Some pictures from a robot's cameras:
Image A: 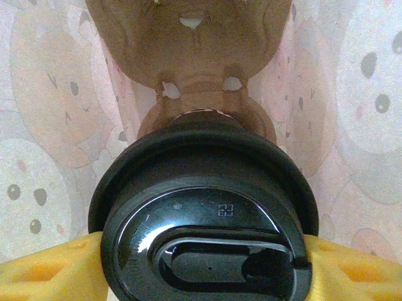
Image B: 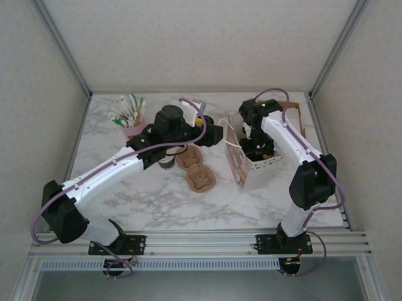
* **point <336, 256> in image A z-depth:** 0.07 m.
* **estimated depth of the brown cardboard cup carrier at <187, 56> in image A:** 0.13 m.
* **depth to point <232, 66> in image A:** 0.13 m.
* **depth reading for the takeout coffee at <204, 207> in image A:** 0.07 m.
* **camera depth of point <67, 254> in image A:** 0.07 m.
